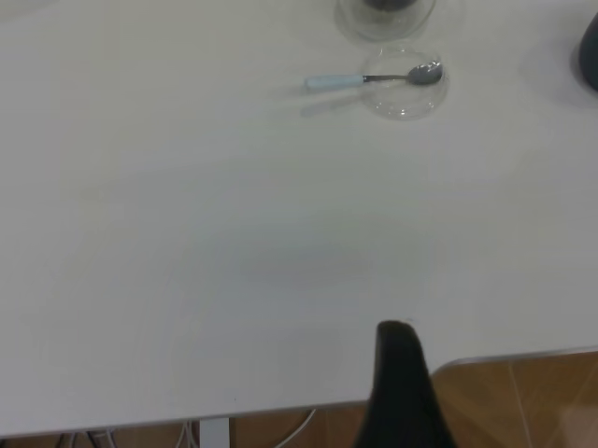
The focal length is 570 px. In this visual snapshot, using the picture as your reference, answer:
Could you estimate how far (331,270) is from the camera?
497 mm

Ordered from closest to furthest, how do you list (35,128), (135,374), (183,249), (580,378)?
(135,374) < (183,249) < (35,128) < (580,378)

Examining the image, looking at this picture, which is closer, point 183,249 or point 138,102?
point 183,249

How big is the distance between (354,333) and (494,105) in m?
0.501

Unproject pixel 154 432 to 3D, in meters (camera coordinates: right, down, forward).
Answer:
(-0.335, 0.450, 1.284)

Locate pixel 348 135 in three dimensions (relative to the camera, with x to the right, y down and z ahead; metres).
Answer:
(0.042, -0.092, 0.554)

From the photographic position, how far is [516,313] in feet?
1.563

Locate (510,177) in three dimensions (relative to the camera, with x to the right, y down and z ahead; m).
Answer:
(0.189, -0.049, 0.529)

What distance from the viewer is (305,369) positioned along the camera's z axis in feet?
1.514

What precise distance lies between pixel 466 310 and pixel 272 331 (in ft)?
0.534

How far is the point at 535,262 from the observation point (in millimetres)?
494

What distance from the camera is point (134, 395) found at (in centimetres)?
45.7

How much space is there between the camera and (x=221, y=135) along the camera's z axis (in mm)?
559

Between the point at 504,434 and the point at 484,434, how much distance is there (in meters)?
0.042

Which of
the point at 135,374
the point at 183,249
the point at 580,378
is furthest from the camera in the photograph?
the point at 580,378

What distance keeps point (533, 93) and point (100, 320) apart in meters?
0.456

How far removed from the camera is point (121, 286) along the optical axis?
0.495 m

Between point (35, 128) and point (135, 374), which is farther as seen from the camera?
point (35, 128)

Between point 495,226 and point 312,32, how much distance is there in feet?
0.922

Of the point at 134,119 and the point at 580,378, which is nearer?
the point at 134,119

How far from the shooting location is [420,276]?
1.614ft

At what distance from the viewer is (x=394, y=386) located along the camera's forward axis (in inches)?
4.17

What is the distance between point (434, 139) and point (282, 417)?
2.780 ft
